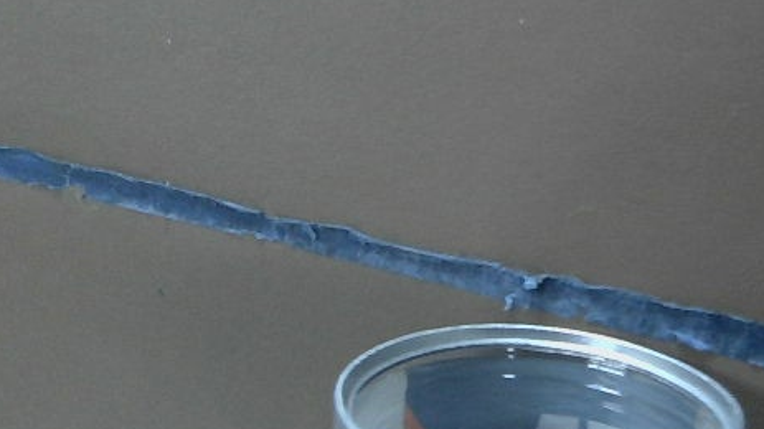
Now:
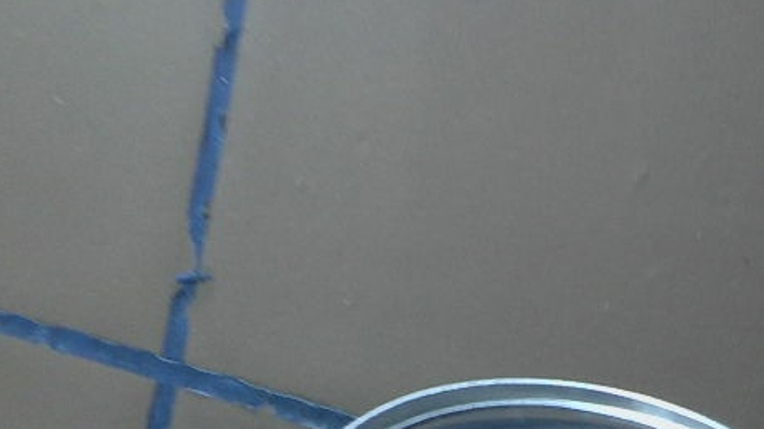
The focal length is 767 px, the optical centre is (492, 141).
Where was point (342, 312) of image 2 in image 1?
[162, 56]
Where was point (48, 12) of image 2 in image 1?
out of view
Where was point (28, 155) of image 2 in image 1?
out of view
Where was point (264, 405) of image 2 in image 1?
[70, 183]
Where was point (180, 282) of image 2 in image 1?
out of view
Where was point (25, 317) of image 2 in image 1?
out of view
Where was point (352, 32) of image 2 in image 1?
out of view
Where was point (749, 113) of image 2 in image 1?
out of view
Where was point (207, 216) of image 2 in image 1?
out of view
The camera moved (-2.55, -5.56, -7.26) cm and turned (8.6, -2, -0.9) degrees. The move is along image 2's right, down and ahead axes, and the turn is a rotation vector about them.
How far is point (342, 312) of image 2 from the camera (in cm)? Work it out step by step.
Match in image 1: (162, 56)
Lens distortion: small
Corrected for the turn = (162, 56) rotated by (-8.6, 2, 0.9) degrees = (196, 167)
Disparity in x = 196 − 342 = -146 px
Pixels from centre = 196 − 492 = -296 px
Depth = (focal length × move right − pixels from centre × move ahead) ÷ disparity = (767 × (-2.55) − (-296) × (-7.26)) ÷ (-146) = (-1955.85 − 2148.96) ÷ (-146) = -4104.81 ÷ (-146) = 28.1 cm
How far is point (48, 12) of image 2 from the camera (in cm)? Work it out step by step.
Match in image 1: out of view, so can't triangulate
Depth by eye ≈ 32.3 cm
